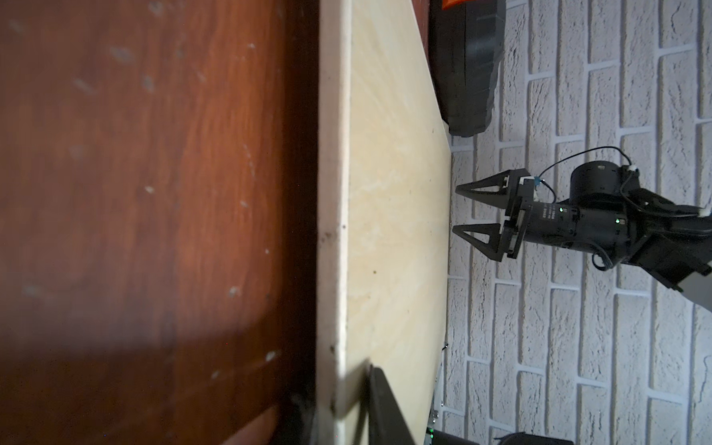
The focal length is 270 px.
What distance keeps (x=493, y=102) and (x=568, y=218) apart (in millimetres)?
193

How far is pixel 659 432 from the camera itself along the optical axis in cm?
43.7

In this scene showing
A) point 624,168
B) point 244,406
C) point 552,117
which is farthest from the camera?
point 552,117

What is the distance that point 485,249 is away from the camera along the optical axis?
454 mm

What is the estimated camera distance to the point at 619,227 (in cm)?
36.3

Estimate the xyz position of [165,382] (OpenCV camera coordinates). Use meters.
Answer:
(-0.038, 0.030, 0.052)

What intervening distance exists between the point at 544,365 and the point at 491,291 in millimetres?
143

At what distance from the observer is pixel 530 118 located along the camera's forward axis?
52.7 cm

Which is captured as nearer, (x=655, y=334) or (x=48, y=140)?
(x=48, y=140)

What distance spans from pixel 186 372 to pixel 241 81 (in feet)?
0.210

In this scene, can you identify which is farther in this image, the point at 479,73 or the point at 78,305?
the point at 479,73

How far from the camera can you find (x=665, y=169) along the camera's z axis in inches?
17.83

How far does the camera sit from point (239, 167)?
0.218 ft

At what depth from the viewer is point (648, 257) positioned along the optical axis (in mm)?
355

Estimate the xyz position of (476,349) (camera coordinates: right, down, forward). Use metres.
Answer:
(0.235, 0.233, 0.533)

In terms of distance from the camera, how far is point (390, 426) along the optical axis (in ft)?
0.209

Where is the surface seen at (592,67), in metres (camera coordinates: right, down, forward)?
(0.419, -0.257, 0.498)

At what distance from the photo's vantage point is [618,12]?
0.490 meters

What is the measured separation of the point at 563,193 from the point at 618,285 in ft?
0.538

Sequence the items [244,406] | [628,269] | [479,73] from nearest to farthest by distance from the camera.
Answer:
1. [244,406]
2. [479,73]
3. [628,269]

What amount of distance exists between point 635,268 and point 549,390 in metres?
0.240

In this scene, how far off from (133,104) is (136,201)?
16 mm

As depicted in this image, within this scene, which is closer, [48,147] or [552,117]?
[48,147]
